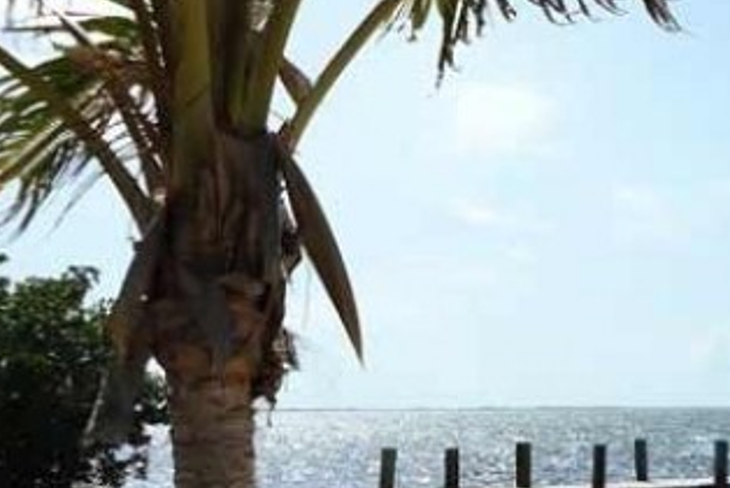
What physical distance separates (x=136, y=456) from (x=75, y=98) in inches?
714

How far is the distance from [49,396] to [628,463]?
5586cm

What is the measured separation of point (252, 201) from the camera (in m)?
5.60

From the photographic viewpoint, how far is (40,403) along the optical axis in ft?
75.6

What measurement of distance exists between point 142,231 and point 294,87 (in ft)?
3.92

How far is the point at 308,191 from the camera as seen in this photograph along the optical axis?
5.84m

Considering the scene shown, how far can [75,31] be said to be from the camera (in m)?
6.55

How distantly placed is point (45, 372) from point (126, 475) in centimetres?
278

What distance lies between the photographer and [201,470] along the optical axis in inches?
219

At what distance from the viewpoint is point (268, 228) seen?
5591mm

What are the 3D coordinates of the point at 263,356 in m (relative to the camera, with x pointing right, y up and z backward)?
(-0.39, -0.44, -5.76)

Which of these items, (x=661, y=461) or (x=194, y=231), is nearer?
(x=194, y=231)

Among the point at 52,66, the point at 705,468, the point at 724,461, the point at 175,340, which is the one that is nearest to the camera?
the point at 175,340

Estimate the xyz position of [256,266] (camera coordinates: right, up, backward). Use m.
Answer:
(-0.41, -0.08, -5.56)

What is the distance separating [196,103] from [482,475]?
63.9m

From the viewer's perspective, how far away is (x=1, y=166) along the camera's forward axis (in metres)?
8.17

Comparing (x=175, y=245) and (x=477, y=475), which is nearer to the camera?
(x=175, y=245)

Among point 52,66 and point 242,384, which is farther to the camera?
point 52,66

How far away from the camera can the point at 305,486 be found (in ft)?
202

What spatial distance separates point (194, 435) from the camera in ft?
18.4

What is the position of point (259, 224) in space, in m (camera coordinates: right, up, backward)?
(-0.40, 0.08, -5.58)

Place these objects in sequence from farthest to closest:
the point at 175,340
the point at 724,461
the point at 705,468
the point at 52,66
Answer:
the point at 705,468 > the point at 724,461 > the point at 52,66 > the point at 175,340

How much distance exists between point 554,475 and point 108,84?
57312mm
